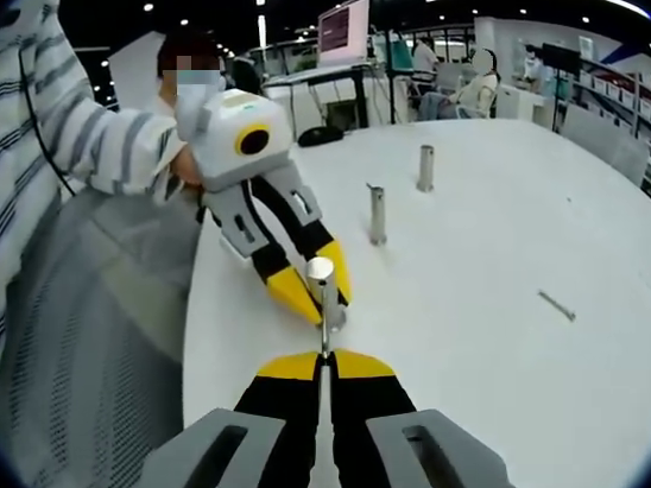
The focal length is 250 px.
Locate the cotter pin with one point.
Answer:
(324, 337)

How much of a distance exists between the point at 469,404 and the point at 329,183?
34.9 cm

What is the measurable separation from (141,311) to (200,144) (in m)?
0.18

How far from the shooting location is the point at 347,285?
7.41 inches

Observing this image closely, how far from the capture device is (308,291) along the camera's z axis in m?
0.17

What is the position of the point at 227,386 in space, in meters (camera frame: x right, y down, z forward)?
(-0.076, 0.111, 0.164)

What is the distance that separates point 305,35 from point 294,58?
2.399ft

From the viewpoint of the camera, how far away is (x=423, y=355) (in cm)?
16.6

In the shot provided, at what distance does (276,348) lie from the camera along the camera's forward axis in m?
0.19

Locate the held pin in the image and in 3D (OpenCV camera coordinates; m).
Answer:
(322, 287), at (-0.002, 0.028, 0.160)

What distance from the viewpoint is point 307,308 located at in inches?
6.68

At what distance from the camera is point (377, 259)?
0.825 ft

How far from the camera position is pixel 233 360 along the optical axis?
0.18 metres

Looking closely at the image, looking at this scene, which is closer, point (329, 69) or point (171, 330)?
point (171, 330)

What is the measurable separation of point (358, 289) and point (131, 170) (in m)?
0.27

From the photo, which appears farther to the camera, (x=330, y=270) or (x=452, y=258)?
(x=452, y=258)

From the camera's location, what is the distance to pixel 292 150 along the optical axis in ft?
1.82

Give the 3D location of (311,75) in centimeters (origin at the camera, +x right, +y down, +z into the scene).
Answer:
(-3.4, -45.8, 57.5)

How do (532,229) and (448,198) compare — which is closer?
(532,229)
